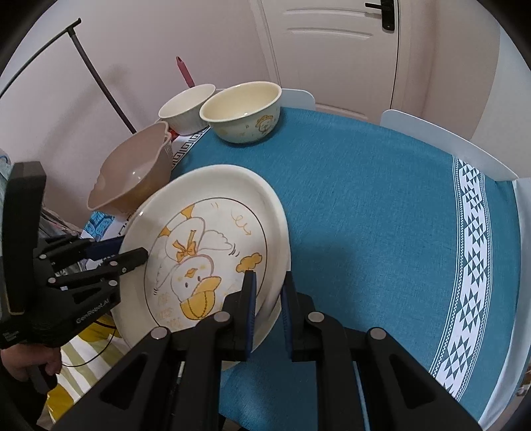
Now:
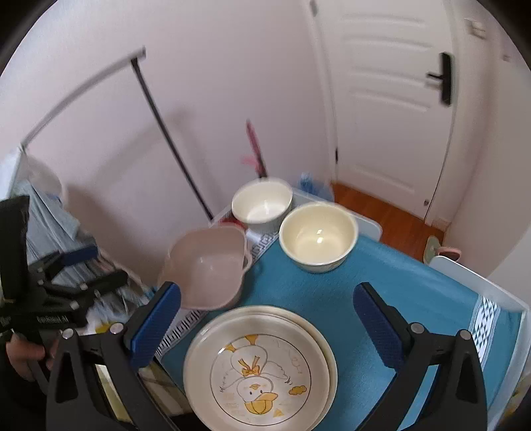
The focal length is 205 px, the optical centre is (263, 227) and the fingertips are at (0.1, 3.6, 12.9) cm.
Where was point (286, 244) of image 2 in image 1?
[207, 117]
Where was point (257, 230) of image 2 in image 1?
[187, 132]
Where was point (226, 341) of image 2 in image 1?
[161, 227]
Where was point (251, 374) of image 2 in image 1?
[186, 256]
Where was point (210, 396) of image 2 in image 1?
[144, 307]
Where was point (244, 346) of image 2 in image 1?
[179, 223]
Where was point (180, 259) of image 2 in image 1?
[112, 176]
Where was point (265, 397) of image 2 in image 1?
[204, 287]
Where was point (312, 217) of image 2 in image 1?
[234, 96]
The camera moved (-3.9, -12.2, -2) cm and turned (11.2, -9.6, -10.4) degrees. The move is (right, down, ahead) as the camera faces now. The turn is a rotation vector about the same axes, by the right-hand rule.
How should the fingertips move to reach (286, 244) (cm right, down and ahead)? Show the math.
Same point in image 1: (207, 117)
Lens distortion: too large to triangulate
Depth by eye ≈ 29.3 cm
Right of the camera = (x − centre x) × depth / focal length = (286 − 263) × 29.3 / 205 = 3.3 cm
Down from the camera = (y − centre y) × depth / focal length = (244 − 227) × 29.3 / 205 = 2.4 cm
From the fingertips = (right, down, depth) − fingertips = (3.3, 2.4, 29.3) − (0.1, 3.6, 12.9) = (3.2, -1.2, 16.4) cm
Between the fingers? no
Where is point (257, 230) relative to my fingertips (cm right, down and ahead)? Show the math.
Same point in image 1: (187, 132)
Lens distortion: too large to triangulate
Depth by eye ≈ 35.5 cm
Right of the camera = (x − centre x) × depth / focal length = (257 − 263) × 35.5 / 205 = -1.0 cm
Down from the camera = (y − centre y) × depth / focal length = (230 − 227) × 35.5 / 205 = 0.5 cm
From the fingertips = (right, down, depth) − fingertips = (-1.0, 0.5, 35.5) − (0.1, 3.6, 12.9) = (-1.1, -3.1, 22.6) cm
Between the fingers? no
